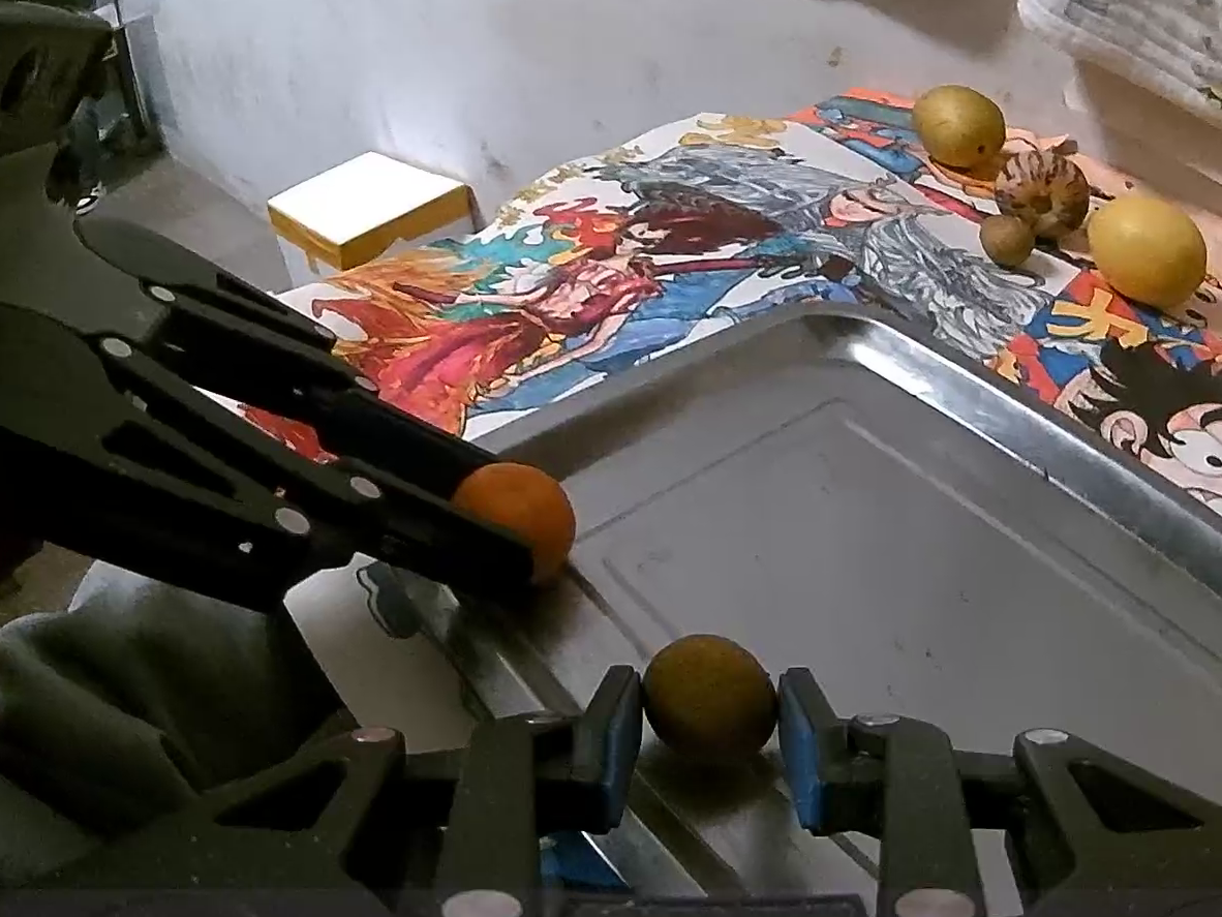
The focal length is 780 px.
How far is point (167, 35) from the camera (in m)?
1.90
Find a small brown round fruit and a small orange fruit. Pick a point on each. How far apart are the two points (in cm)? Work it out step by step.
Small brown round fruit: at (709, 696), depth ~ 14.3 cm
Small orange fruit: at (514, 495), depth ~ 19.1 cm
Difference across the image ~ 6.2 cm
Depth difference = 19.1 - 14.3 = 4.8 cm
Distance = sqrt(difference across the image**2 + depth difference**2) = sqrt(6.2**2 + 4.8**2) = 7.8 cm
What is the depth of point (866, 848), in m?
0.16
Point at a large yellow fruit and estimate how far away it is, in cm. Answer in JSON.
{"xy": [1146, 244], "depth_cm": 31.2}
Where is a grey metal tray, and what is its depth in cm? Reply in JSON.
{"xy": [835, 495], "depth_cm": 23.9}
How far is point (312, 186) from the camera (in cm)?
109.9
